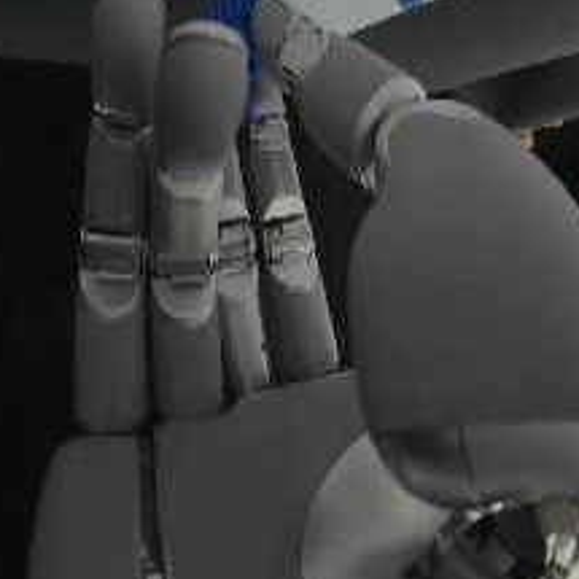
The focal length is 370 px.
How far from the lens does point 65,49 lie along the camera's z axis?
179 mm

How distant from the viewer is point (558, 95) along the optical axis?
0.959 meters

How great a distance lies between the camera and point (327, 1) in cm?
18.1

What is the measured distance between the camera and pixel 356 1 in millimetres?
187
